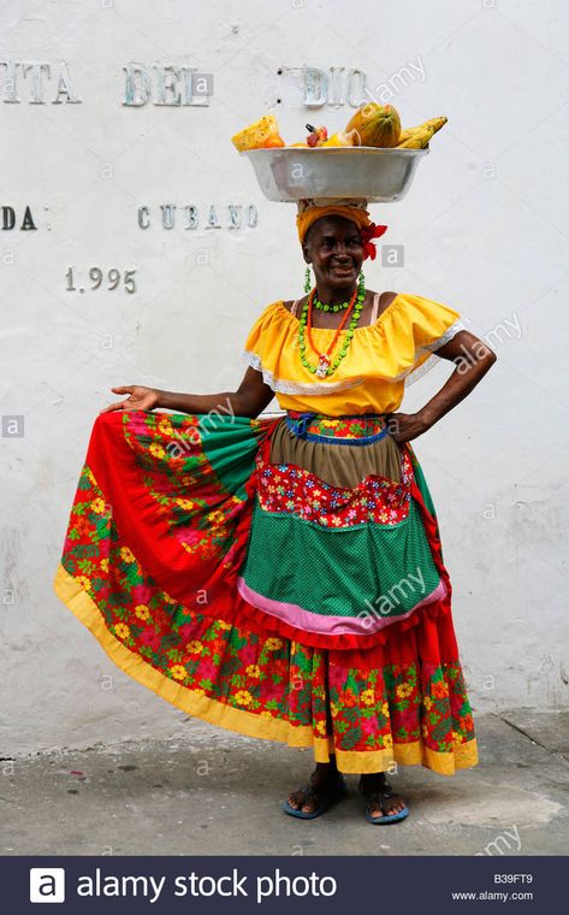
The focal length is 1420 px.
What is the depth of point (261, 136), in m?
4.410
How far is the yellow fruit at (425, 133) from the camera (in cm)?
440.6
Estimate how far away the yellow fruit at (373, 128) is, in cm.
427.0
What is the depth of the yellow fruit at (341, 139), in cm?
429.7
